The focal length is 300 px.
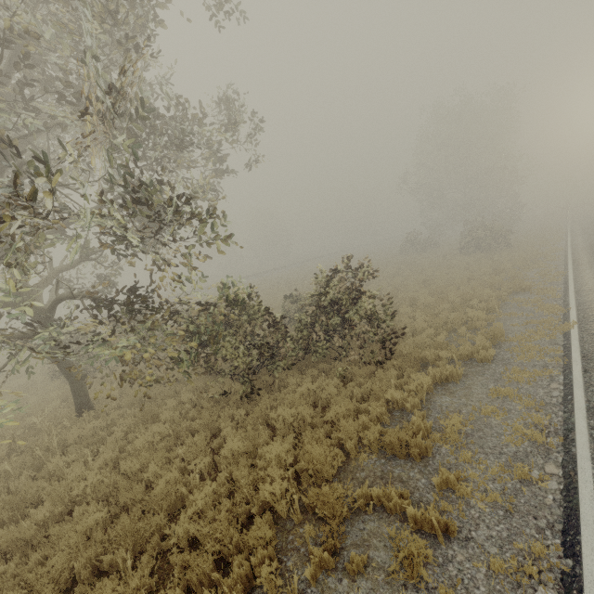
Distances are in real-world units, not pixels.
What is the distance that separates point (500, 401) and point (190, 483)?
731 cm

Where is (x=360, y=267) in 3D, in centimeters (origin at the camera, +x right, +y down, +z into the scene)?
(221, -102, 1034)

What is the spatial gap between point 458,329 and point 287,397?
22.5ft

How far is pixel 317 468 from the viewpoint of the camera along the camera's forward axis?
5875 millimetres

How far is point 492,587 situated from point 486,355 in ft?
20.9

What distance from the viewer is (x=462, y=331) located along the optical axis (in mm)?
10992

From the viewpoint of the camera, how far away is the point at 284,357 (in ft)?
32.2

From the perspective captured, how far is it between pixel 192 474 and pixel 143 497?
1.00m

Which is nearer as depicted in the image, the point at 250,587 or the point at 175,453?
the point at 250,587

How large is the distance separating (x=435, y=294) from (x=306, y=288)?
13.1 m

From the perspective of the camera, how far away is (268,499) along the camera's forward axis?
5.12m

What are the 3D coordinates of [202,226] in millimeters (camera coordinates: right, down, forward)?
(-1945, -1447, 6133)

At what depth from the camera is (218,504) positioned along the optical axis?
5.49 metres

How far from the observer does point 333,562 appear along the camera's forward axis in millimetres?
4203

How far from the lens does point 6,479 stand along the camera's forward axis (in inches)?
313

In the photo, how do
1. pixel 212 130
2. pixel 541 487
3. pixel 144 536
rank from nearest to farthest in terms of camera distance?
pixel 541 487, pixel 144 536, pixel 212 130

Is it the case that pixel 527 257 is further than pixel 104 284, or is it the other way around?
pixel 527 257

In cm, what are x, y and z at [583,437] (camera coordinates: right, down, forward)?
(521, 256, 540)

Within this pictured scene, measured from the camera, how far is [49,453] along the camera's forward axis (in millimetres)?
8203

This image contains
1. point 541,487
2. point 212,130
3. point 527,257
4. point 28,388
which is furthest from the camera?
point 527,257

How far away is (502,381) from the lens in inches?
307

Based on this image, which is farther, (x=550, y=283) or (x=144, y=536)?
(x=550, y=283)

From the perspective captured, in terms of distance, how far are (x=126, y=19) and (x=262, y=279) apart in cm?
3297
